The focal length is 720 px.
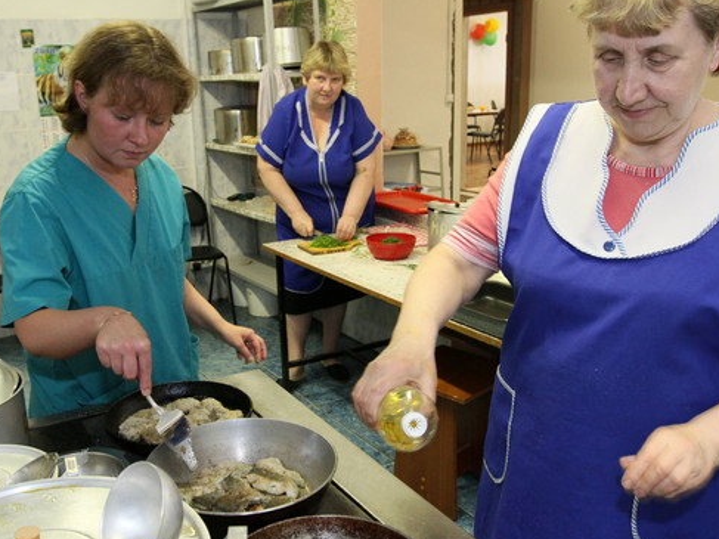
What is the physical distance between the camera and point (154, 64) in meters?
1.35

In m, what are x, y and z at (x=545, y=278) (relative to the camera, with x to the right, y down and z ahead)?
(0.30, 0.01, 1.17)

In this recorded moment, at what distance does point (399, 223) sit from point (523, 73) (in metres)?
4.30

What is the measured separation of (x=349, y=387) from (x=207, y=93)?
2664mm

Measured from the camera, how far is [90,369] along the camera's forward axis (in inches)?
60.5

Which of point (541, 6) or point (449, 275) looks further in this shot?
point (541, 6)

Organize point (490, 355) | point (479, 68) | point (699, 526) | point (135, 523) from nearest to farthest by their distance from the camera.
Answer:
point (135, 523) < point (699, 526) < point (490, 355) < point (479, 68)

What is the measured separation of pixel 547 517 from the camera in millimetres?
1244

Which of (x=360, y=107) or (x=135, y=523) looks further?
(x=360, y=107)

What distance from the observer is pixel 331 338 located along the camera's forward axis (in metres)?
4.36

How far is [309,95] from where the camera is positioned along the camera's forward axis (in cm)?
377

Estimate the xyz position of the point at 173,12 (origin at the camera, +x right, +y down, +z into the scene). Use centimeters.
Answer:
(-135, -186, 533)

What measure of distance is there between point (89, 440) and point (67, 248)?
0.38 metres

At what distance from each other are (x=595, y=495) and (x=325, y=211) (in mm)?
2918

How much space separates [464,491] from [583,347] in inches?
81.7

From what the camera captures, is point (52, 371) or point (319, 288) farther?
point (319, 288)

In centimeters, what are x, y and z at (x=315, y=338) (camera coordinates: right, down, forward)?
(-30, 47, 492)

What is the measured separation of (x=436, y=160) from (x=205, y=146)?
97.4 inches

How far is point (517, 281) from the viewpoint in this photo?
1227mm

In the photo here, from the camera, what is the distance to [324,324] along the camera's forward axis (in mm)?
4328

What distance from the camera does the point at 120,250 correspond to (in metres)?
1.51

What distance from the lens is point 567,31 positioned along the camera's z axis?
703cm

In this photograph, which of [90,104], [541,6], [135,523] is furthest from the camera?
[541,6]
